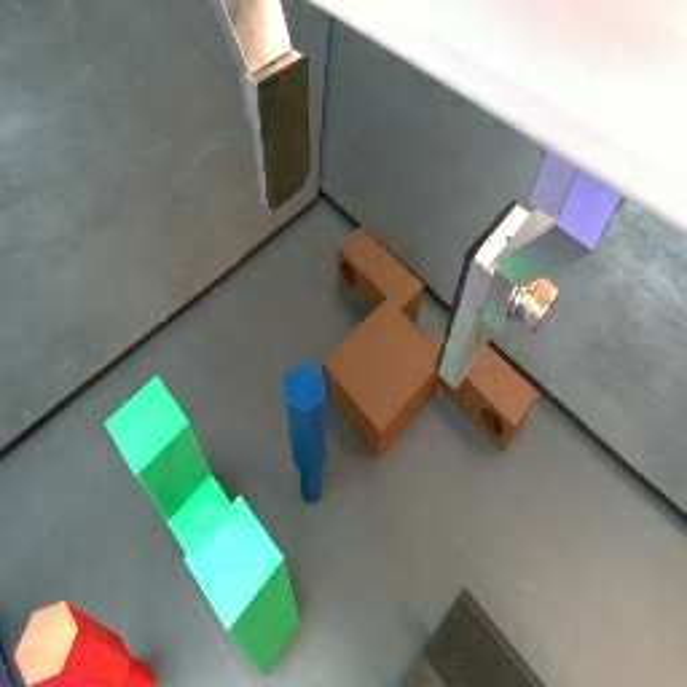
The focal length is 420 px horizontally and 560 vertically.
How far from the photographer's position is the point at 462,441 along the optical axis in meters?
0.313

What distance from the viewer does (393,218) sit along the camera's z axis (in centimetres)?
37.9

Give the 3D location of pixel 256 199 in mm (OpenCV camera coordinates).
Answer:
(-74, -103, 394)

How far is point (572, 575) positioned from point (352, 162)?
0.992 ft

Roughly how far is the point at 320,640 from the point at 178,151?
30.2cm

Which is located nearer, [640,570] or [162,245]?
[640,570]

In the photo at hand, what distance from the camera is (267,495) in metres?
0.293

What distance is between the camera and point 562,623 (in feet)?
0.839

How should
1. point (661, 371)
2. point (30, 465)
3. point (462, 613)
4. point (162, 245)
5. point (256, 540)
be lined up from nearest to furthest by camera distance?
point (256, 540), point (462, 613), point (661, 371), point (30, 465), point (162, 245)

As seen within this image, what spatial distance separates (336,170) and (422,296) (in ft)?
0.446

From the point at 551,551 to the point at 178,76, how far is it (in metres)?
0.393

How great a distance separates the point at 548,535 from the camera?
280 millimetres

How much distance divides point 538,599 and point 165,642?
0.231m

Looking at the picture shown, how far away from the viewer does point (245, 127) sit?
383mm

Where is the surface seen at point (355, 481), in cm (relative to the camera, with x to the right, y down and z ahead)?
(1.4, 7.2, 29.8)

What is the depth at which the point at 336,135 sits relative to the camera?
1.293ft

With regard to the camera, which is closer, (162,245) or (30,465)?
(30,465)

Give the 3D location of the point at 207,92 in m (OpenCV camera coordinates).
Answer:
(-0.111, -0.166, 0.363)

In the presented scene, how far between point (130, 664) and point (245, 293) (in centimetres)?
23.3

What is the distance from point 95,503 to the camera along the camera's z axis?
0.290 meters

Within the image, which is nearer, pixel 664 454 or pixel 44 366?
pixel 664 454

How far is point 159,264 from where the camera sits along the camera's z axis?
0.352 m

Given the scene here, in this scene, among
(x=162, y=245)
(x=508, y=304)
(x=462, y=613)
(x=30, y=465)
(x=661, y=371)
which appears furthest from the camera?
(x=162, y=245)
